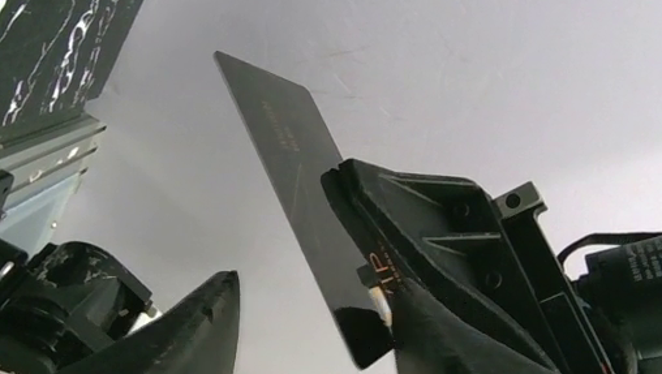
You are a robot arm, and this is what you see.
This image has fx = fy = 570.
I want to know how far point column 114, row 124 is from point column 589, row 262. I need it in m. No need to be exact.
About 0.52 metres, straight-line.
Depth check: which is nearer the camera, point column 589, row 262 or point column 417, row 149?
Point column 589, row 262 sits closer.
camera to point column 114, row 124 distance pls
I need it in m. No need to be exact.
0.63 metres.
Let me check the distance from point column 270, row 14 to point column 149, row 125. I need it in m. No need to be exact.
roughly 0.18 metres
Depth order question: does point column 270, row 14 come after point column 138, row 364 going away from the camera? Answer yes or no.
Yes.
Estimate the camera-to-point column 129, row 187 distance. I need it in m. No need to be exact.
Approximately 0.65 metres.
